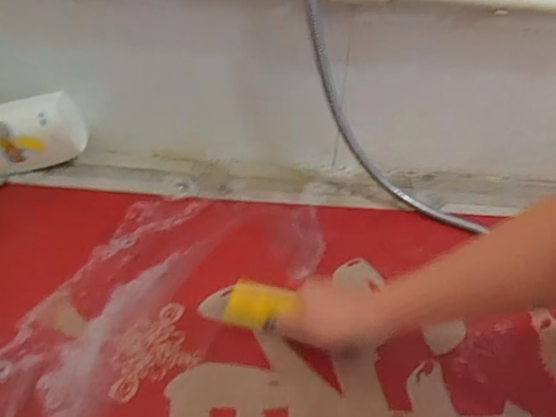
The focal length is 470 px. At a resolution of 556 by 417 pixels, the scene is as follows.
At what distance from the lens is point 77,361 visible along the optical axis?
465 mm

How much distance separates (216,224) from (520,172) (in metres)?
0.467

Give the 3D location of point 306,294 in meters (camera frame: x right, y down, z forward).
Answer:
(0.030, 0.086, 0.476)

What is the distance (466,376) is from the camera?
465 mm

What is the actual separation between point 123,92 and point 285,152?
0.814 ft

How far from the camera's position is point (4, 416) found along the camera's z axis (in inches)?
16.80

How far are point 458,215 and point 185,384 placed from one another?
1.386 feet

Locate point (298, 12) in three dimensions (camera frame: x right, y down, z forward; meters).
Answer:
(0.025, -0.233, 0.552)

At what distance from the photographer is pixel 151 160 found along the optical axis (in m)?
0.730

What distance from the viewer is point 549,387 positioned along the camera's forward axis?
455mm

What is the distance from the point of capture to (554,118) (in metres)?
0.642

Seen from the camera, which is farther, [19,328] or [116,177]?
[116,177]

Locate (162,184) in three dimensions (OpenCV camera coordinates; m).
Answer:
(-0.166, -0.035, 0.694)

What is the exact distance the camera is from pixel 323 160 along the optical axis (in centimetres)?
73.0

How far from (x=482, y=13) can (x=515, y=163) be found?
0.258m

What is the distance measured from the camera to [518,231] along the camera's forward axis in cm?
33.0

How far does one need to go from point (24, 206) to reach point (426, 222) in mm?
524

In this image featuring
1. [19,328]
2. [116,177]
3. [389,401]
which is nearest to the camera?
[389,401]

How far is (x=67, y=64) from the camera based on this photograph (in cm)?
63.9

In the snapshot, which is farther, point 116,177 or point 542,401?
point 116,177

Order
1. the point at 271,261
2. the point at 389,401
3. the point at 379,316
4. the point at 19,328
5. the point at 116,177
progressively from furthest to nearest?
the point at 116,177 > the point at 271,261 > the point at 19,328 > the point at 389,401 > the point at 379,316

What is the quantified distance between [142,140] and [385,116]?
14.39 inches

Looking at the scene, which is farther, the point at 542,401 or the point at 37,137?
the point at 37,137
